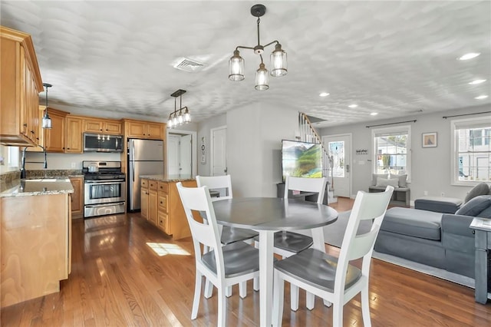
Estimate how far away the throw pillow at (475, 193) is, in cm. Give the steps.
Edges: (464, 198), (490, 189)
True size ~ 37.3 cm
Apparent size = sqrt((490 - 464)**2 + (198 - 189)**2) = 28 px
Focal length ~ 240 px
Distance from the camera = focal length * true size / apparent size = 240 * 37.3 / 28 = 319.7 cm
